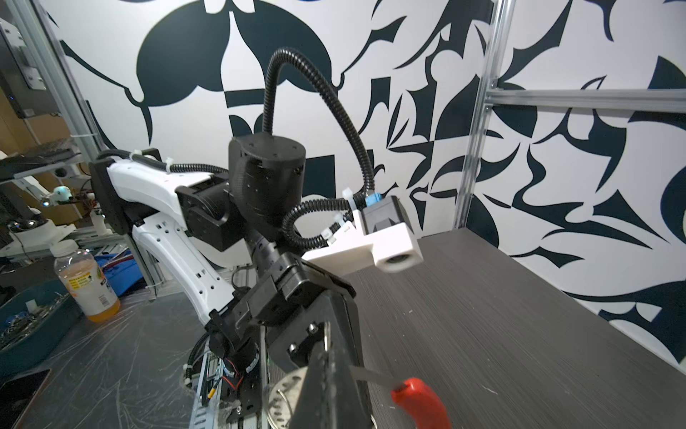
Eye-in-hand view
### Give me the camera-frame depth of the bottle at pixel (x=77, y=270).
54.0 centimetres

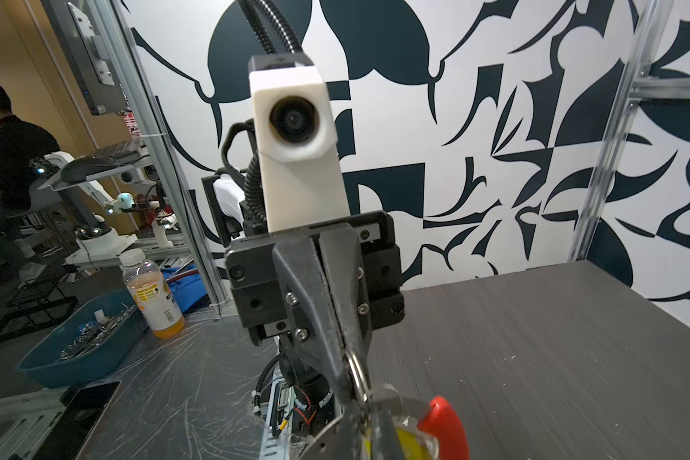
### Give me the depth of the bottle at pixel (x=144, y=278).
59.5 centimetres

